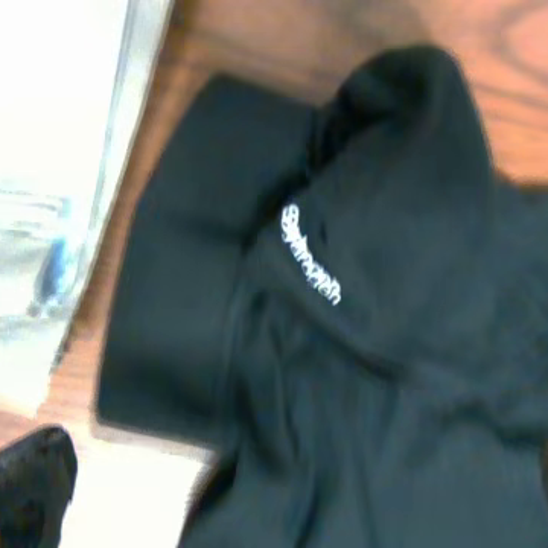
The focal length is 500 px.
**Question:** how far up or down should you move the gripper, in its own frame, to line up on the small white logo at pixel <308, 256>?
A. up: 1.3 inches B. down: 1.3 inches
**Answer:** B.

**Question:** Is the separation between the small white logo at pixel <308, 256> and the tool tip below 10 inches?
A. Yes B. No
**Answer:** A.

